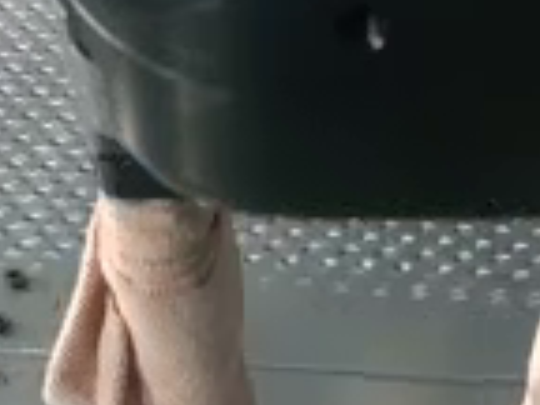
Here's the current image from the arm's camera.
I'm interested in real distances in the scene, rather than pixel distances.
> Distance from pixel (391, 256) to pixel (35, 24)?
Approx. 0.290 m.
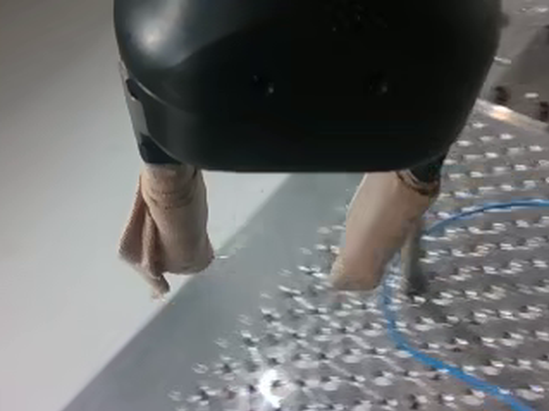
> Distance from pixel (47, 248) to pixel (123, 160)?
Approx. 0.091 m.
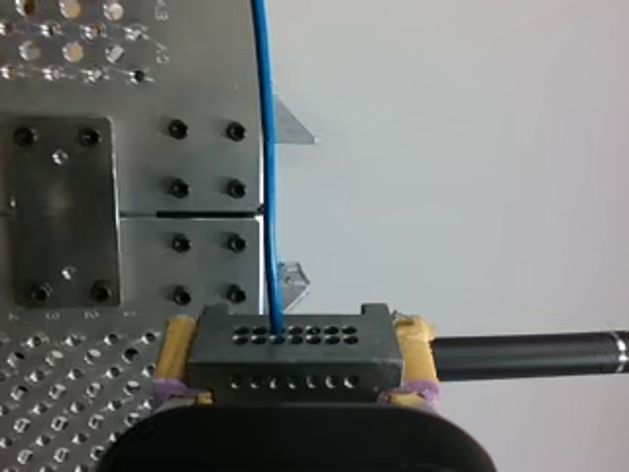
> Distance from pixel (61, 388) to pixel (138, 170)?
Approx. 0.132 m.
